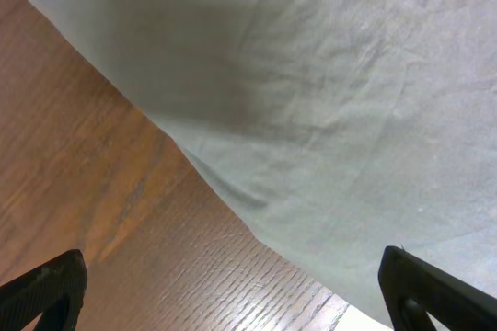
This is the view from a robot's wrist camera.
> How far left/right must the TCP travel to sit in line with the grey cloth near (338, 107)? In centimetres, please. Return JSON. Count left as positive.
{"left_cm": -6.6}
